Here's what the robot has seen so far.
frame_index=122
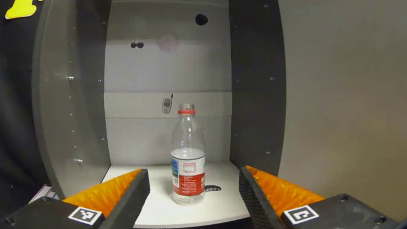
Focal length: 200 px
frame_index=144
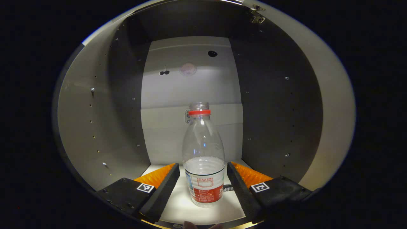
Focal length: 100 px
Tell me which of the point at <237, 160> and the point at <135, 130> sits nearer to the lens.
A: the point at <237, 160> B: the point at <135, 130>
B

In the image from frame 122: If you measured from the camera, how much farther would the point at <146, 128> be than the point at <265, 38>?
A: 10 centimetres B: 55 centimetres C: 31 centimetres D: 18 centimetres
D

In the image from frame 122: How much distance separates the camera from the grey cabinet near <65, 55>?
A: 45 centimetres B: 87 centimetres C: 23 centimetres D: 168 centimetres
C

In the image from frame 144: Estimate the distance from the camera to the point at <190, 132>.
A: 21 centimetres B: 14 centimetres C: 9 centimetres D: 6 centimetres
B

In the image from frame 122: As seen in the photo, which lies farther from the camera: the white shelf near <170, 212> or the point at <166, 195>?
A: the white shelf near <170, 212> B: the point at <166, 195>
B

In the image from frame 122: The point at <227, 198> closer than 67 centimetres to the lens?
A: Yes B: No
A

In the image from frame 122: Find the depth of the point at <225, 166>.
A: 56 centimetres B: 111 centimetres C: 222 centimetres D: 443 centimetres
A

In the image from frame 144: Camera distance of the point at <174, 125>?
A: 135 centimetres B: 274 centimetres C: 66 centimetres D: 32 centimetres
D

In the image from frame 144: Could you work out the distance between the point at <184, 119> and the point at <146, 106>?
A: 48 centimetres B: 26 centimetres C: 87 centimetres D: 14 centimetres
D

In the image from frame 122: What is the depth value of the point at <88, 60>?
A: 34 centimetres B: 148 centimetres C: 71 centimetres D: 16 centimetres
A

